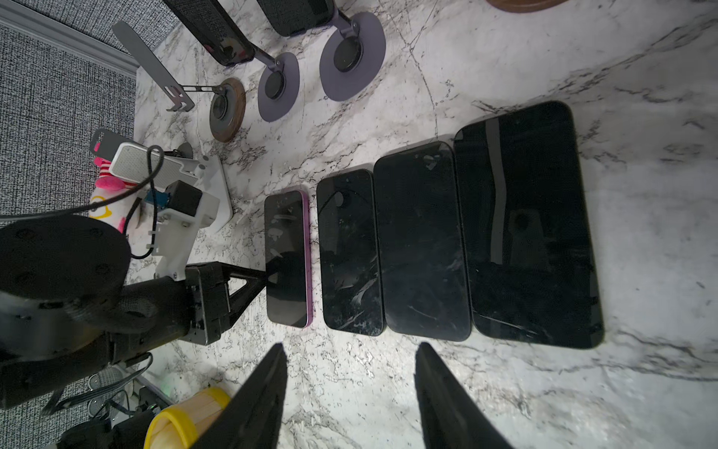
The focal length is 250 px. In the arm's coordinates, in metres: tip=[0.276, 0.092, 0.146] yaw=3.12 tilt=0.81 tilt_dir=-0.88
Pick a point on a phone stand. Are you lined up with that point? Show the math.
Phone stand: pixel (355, 49)
Going straight down, the gripper lands at: (435, 299)
Error right in the picture ≈ -0.070 m
Error up in the picture ≈ 0.229 m
Picture right, in the arm's axes = (cos(yaw), sin(yaw)) = (cos(3.12), sin(3.12)) = (-1.000, 0.022)
Picture up, in the arm's axes = (-sin(yaw), cos(yaw)) = (-0.022, -1.000)
Move = error right × picture right + error up × picture up = -0.070 × (-1.000, 0.022) + 0.229 × (-0.022, -1.000) = (0.065, -0.231) m
Goal = tip + move = (0.276, 0.092) + (0.065, -0.231) = (0.341, -0.139) m
Length of the move = √(0.065² + (-0.231)²) = 0.240 m
Lined up (within 0.02 m)? 0.240 ≥ 0.02, so no
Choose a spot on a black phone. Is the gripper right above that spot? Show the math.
Black phone: pixel (425, 287)
Going straight down, the gripper lands at: (435, 299)
Error right in the picture ≈ -0.007 m
Error up in the picture ≈ 0.008 m
Picture right, in the arm's axes = (cos(yaw), sin(yaw)) = (cos(3.12), sin(3.12)) = (-1.000, 0.022)
Picture up, in the arm's axes = (-sin(yaw), cos(yaw)) = (-0.022, -1.000)
Move = error right × picture right + error up × picture up = -0.007 × (-1.000, 0.022) + 0.008 × (-0.022, -1.000) = (0.007, -0.008) m
Goal = tip + move = (0.276, 0.092) + (0.007, -0.008) = (0.283, 0.084) m
Length of the move = √(0.007² + (-0.008)²) = 0.011 m
Lined up (within 0.02 m)? 0.011 < 0.02, so yes
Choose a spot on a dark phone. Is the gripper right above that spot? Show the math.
Dark phone: pixel (292, 16)
Going straight down, the gripper lands at: (435, 299)
Error right in the picture ≈ -0.095 m
Error up in the picture ≈ 0.226 m
Picture right, in the arm's axes = (cos(yaw), sin(yaw)) = (cos(3.12), sin(3.12)) = (-1.000, 0.022)
Picture up, in the arm's axes = (-sin(yaw), cos(yaw)) = (-0.022, -1.000)
Move = error right × picture right + error up × picture up = -0.095 × (-1.000, 0.022) + 0.226 × (-0.022, -1.000) = (0.090, -0.228) m
Goal = tip + move = (0.276, 0.092) + (0.090, -0.228) = (0.366, -0.136) m
Length of the move = √(0.090² + (-0.228)²) = 0.245 m
Lined up (within 0.02 m)? 0.245 ≥ 0.02, so no
